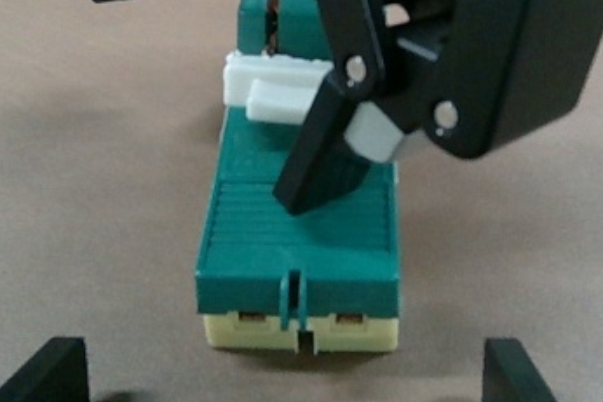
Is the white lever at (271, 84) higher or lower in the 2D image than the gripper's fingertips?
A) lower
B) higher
B
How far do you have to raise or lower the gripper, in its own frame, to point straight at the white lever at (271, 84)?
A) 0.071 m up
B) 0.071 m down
A
